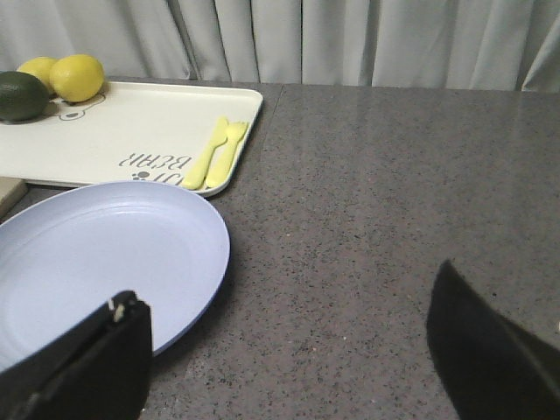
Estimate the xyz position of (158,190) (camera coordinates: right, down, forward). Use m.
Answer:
(-0.122, -0.010, 0.446)

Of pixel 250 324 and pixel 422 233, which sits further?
pixel 422 233

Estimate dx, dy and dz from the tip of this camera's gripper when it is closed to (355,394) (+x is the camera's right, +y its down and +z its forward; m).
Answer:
(0.051, 0.103, 0.184)

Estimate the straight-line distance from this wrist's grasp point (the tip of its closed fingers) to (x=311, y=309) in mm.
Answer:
248

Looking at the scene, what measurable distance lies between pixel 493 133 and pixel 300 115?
0.843 ft

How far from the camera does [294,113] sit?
24.56 inches

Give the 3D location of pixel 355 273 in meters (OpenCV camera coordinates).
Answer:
(0.070, 0.066, 0.386)

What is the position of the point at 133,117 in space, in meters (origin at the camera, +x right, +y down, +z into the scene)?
(-0.205, -0.117, 0.617)

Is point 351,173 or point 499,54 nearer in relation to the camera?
point 351,173

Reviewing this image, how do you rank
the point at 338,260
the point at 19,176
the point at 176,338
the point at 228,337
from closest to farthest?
the point at 176,338, the point at 228,337, the point at 338,260, the point at 19,176

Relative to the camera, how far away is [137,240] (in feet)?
1.380

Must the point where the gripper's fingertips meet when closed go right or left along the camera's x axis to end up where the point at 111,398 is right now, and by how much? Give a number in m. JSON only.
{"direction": "left", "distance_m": 0.039}

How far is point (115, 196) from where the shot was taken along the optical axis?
44.9cm

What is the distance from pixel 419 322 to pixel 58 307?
0.973 feet

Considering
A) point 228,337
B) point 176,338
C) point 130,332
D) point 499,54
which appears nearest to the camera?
point 130,332

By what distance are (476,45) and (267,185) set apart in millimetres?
398

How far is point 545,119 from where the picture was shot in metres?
0.593

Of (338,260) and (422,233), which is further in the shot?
(422,233)

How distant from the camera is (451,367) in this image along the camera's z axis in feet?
0.335

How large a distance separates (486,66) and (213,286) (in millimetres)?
542

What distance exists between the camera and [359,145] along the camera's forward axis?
21.76 inches

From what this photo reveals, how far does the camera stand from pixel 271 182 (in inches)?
19.47

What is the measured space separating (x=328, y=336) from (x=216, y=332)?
0.088 m

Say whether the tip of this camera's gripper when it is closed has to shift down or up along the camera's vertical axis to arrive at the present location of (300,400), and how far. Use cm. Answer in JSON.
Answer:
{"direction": "down", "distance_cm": 10.6}

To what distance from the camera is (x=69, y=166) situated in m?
0.524

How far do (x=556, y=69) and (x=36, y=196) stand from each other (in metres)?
0.730

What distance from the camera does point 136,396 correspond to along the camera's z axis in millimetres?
109
